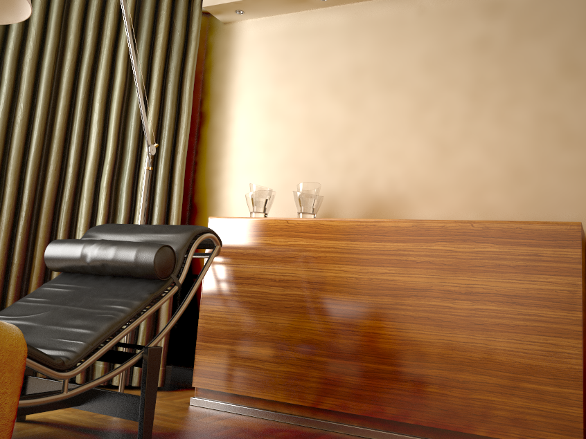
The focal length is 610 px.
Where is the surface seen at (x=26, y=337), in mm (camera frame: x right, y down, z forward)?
(-874, 387, 2037)

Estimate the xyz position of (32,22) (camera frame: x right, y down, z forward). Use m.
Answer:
(-1.41, -1.07, 3.25)

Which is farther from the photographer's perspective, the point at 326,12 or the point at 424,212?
the point at 326,12

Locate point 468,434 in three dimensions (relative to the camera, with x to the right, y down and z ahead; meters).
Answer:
(0.67, 0.82, 2.39)

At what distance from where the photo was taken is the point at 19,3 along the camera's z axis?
2.06 meters

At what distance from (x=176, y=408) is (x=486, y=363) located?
1396 millimetres

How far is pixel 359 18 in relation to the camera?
3.31m

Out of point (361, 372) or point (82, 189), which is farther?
point (82, 189)

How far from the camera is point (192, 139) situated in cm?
369

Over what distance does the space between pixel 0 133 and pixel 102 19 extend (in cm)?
88

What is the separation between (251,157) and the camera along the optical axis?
3501 millimetres

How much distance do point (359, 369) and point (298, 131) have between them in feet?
4.56

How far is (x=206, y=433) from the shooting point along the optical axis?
242cm

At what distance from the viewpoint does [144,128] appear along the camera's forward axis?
2889 mm

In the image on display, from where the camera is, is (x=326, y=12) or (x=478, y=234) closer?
(x=478, y=234)

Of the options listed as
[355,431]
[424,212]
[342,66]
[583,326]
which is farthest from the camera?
[342,66]

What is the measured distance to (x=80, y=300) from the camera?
7.34 feet

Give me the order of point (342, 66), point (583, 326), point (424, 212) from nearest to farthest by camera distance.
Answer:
point (583, 326), point (424, 212), point (342, 66)

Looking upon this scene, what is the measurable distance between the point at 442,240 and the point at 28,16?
175cm

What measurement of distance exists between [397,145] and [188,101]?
4.04 feet

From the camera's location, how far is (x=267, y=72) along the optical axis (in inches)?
139

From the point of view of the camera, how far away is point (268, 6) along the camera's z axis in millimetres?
3452

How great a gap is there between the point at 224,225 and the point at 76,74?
129 centimetres
